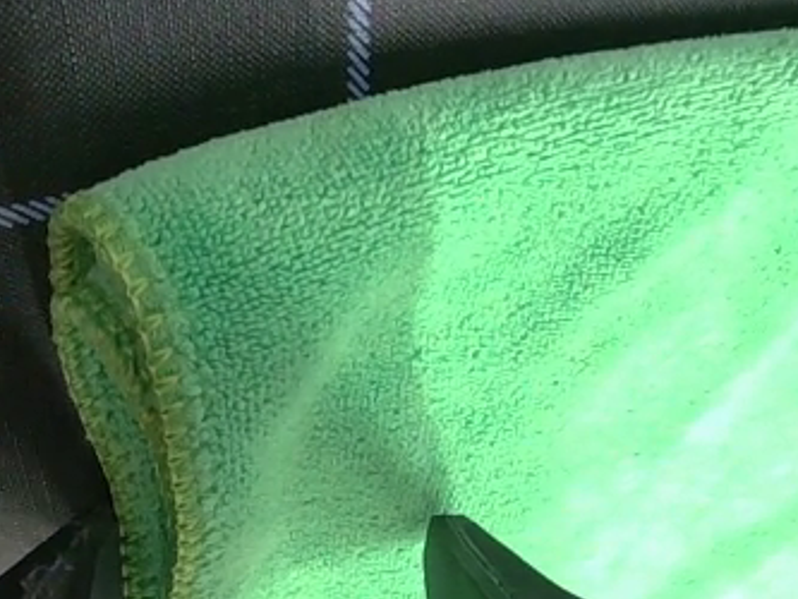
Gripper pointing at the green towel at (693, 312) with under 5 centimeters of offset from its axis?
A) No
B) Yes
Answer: A)
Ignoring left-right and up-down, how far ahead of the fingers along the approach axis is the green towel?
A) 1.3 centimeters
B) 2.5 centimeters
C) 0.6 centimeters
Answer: B)
